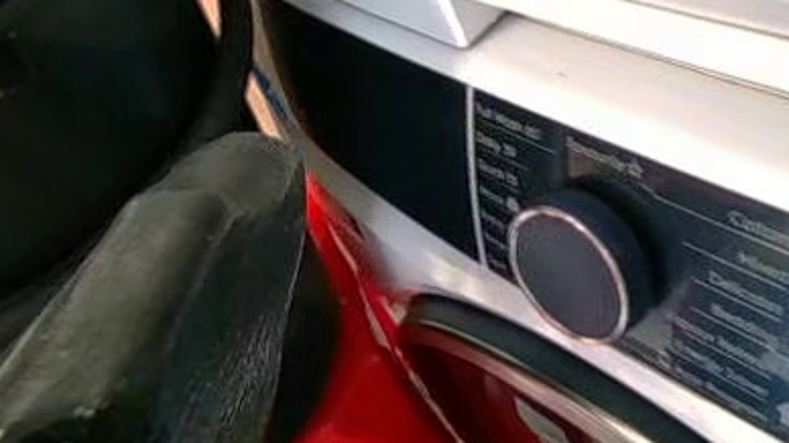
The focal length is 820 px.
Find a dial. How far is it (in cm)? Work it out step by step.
Position in the image: (580, 263)
Edge pixels: (526, 210), (637, 320)
Span in pixels = sqrt((637 - 526)**2 + (320 - 210)**2) = 156 px
True span ~ 4.6 cm
Depth = focal length * true span / span in pixels = 820 * 4.6 / 156 = 24.2 cm
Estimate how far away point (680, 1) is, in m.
0.17
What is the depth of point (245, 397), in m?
0.07
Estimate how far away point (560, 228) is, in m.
0.24
